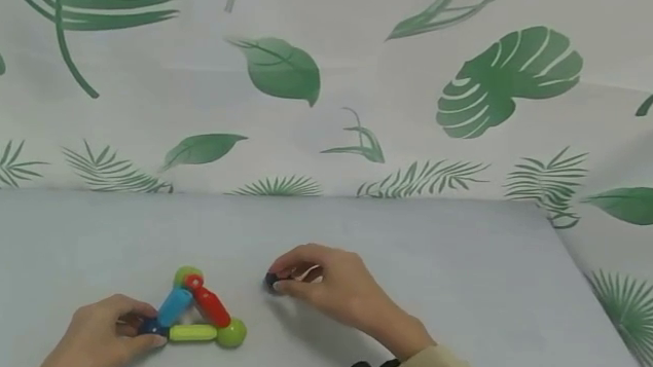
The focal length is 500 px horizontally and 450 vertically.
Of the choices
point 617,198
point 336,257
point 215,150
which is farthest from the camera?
point 617,198

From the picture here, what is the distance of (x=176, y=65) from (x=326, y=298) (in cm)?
28.7

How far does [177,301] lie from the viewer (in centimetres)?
48.2

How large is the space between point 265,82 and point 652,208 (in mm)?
499

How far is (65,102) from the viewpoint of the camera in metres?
0.499

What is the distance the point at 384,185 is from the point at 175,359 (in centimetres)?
39.0

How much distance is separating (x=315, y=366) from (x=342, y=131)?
294 mm

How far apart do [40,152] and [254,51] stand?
0.319 m

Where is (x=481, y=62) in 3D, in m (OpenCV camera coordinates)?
(0.142, -0.126, 0.562)

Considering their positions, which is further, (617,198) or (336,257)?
(617,198)

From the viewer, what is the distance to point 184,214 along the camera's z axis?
659 millimetres

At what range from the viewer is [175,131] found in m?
0.559

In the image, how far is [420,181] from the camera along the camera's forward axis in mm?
743

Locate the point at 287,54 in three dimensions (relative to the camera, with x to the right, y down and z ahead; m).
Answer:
(-0.039, -0.134, 0.494)

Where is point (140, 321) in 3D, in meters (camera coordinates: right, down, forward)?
(-0.197, 0.165, 0.501)

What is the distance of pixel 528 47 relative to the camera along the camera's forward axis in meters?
0.568

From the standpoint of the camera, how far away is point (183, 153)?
23.68 inches

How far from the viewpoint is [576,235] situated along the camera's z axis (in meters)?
0.770

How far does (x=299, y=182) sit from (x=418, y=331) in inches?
11.38

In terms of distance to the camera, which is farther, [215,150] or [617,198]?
[617,198]

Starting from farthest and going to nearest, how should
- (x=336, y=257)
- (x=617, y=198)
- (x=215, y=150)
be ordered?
(x=617, y=198), (x=215, y=150), (x=336, y=257)

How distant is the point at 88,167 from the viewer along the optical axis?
58.3cm
